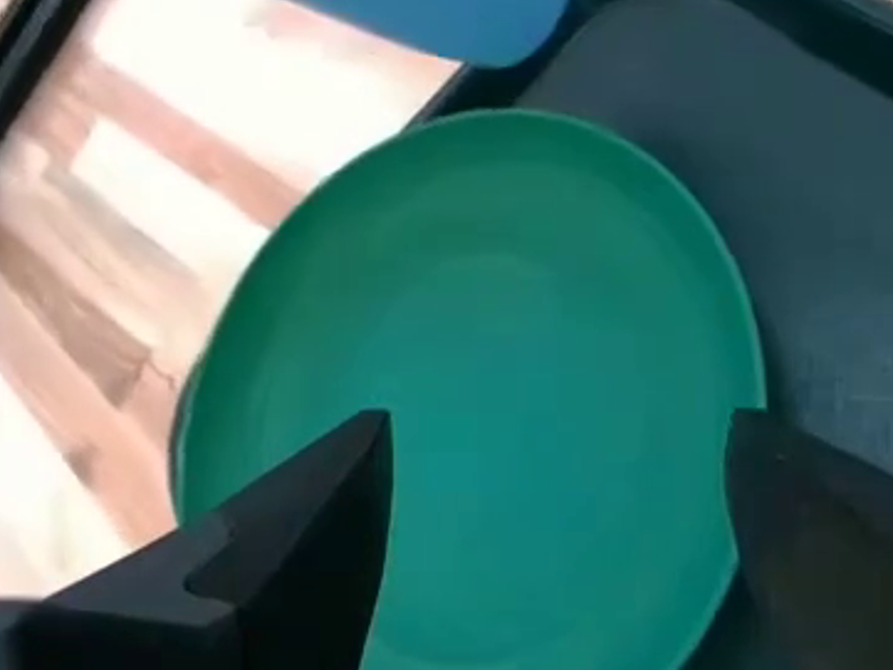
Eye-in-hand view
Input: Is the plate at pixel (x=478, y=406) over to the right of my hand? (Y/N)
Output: N
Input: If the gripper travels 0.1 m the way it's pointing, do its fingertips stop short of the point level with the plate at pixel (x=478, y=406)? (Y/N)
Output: Y
